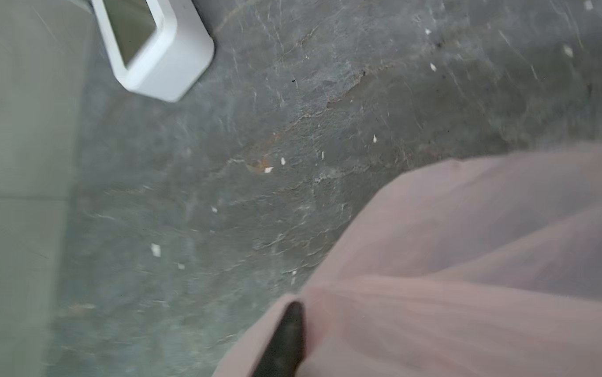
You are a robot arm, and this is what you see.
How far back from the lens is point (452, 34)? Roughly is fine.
~17 cm
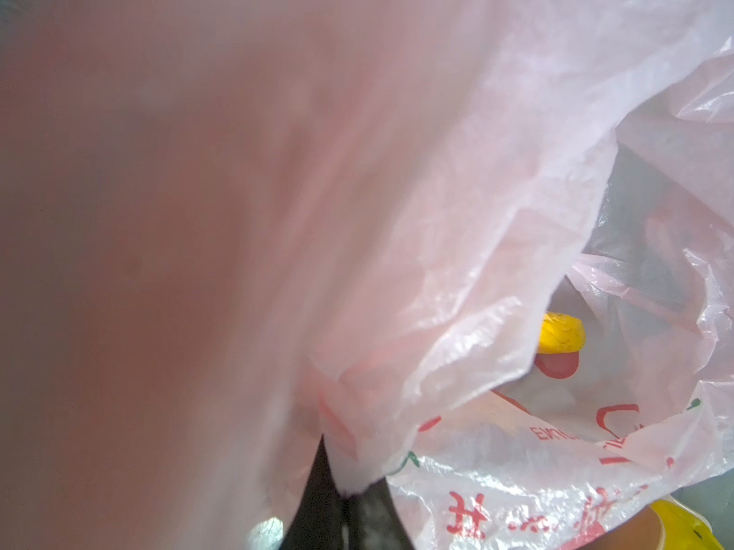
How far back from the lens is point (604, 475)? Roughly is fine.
~13 cm
